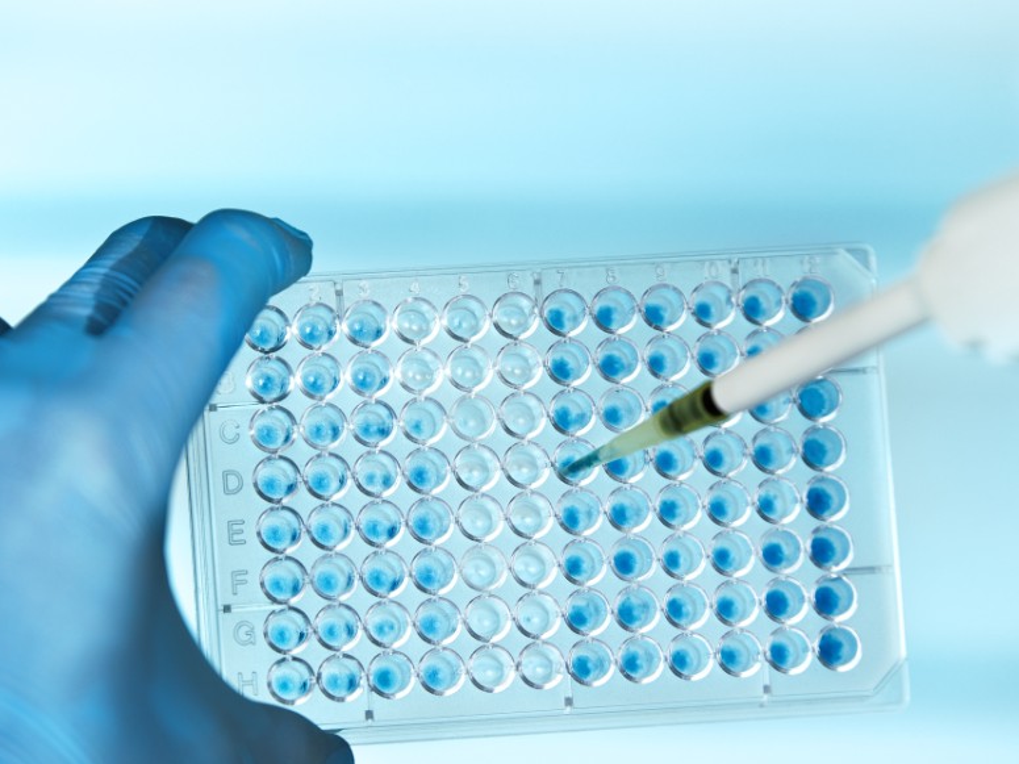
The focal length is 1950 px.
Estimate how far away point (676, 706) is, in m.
0.377
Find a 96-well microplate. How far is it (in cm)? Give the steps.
Position in the image: (516, 555)
Opposite edges: (192, 505), (889, 500)
Span in pixels = √((889 - 192)² + (505 - 500)²) = 697 px
Real span ≈ 13.5 cm
Depth = focal length × real span / span in pixels = 1950 × 13.5 / 697 = 37.8 cm
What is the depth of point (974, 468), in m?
0.409
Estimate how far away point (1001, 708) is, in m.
0.404
